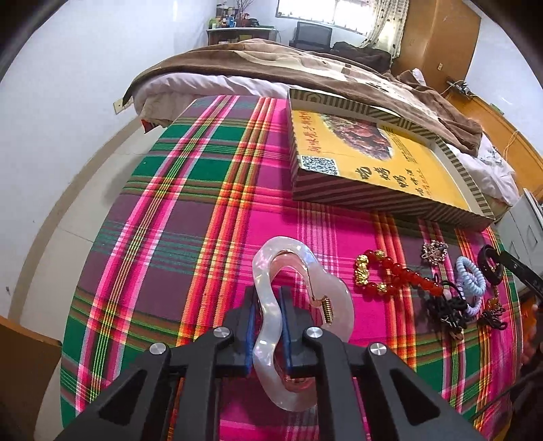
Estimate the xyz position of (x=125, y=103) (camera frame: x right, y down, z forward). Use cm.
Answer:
(-56.7, -52.7, 54.6)

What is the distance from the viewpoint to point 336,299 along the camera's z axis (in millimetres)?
102

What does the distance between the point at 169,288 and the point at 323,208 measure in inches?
5.55

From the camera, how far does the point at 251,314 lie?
90 millimetres

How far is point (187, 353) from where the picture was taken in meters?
0.065

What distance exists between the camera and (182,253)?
14.3 cm

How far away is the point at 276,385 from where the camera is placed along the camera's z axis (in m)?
0.074

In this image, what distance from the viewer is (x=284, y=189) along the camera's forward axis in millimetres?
187

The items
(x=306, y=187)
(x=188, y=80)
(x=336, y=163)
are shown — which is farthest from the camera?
(x=188, y=80)

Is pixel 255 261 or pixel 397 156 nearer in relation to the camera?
pixel 255 261

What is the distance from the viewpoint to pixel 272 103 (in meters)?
0.307

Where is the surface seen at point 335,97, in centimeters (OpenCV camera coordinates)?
(11.1, -23.5, 28.0)

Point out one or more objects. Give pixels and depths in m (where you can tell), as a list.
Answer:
- blue coil hair tie (469, 276)
- plaid-covered table (169, 210): 0.163 m
- silver brooch (433, 251): 0.163 m
- red-and-gold bead bracelet (390, 274)

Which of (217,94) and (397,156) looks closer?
(397,156)

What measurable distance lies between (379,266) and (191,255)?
5.81 inches

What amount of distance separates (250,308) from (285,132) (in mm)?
232

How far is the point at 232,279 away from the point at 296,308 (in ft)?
0.187

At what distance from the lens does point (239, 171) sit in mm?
196
